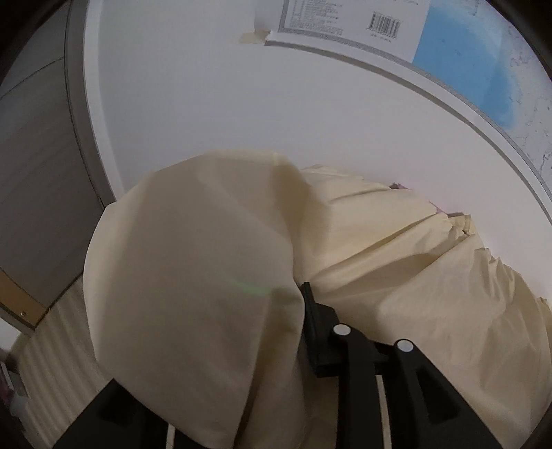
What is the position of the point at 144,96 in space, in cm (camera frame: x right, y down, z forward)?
(-27.3, -28.8, 30.6)

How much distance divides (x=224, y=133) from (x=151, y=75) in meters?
0.229

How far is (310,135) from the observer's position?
0.770ft

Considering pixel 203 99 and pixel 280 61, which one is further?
pixel 203 99

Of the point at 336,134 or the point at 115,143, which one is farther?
the point at 115,143

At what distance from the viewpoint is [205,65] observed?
218 mm

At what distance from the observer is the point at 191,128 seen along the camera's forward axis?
30.4 cm

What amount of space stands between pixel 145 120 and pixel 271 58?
0.323 m

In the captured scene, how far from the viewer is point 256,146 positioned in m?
0.271

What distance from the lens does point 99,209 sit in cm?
54.4

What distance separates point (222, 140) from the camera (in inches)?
11.33

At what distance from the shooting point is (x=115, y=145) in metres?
0.450

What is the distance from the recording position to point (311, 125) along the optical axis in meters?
0.226

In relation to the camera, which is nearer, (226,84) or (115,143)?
(226,84)

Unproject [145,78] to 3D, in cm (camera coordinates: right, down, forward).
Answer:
(-26.4, -31.6, 27.6)

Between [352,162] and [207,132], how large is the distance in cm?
22.0

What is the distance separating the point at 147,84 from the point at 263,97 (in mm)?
281

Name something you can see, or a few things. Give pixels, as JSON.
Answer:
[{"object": "taped wall map", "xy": [448, 41]}]
